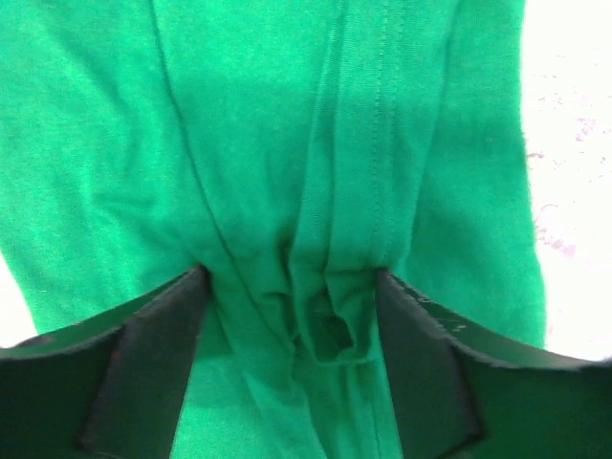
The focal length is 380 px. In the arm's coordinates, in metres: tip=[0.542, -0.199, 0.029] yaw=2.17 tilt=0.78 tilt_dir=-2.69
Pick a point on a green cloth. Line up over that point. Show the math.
Green cloth: pixel (294, 147)
Going straight down, the gripper lands at: (288, 274)
Gap right in the picture ≈ 0.002 m
Gap up in the picture ≈ 0.051 m
Picture right, in the arm's axes = (cos(yaw), sin(yaw)) = (cos(2.17), sin(2.17)) = (-0.564, 0.826)
Picture up, in the arm's axes = (-sin(yaw), cos(yaw)) = (-0.826, -0.564)
Move = gap right × picture right + gap up × picture up = 0.002 × (-0.564, 0.826) + 0.051 × (-0.826, -0.564) = (-0.043, -0.027) m
Goal = tip + move = (0.542, -0.199) + (-0.043, -0.027) = (0.499, -0.226) m
Distance to move = √((-0.043)² + (-0.027)²) = 0.051 m
Already lined up (within 0.02 m)? 0.051 ≥ 0.02, so no
